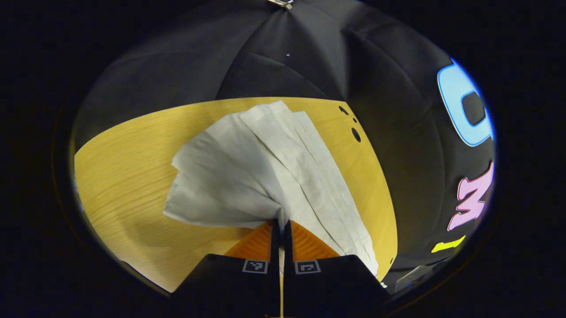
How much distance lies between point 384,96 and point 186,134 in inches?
22.75

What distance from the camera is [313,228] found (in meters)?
0.165

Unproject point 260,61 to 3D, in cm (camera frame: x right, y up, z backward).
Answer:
(-8.0, 39.8, -37.4)

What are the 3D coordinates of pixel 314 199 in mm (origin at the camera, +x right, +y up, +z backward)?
(41, -57, -178)

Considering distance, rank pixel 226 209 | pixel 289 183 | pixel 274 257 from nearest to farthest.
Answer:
1. pixel 274 257
2. pixel 226 209
3. pixel 289 183

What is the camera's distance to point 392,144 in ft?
1.383

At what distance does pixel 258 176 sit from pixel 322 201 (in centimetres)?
10.1

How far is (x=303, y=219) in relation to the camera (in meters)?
0.161

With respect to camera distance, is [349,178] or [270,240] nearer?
[270,240]

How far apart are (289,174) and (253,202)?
62 millimetres

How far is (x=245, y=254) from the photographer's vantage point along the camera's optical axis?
67 mm

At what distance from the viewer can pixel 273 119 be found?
178mm

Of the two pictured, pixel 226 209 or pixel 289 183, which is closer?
pixel 226 209

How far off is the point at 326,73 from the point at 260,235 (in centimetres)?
61.7

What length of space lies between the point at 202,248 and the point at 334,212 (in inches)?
7.20

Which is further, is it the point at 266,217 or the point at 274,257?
the point at 266,217

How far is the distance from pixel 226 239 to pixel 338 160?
0.826 ft

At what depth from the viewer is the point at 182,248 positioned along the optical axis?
7.4cm

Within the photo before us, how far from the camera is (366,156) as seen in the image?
1.368ft

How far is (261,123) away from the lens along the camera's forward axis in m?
0.162

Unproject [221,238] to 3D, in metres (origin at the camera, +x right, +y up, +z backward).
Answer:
(-0.055, -0.079, -0.100)

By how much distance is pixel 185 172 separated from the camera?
0.098m

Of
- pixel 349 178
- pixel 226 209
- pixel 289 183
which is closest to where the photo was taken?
pixel 226 209
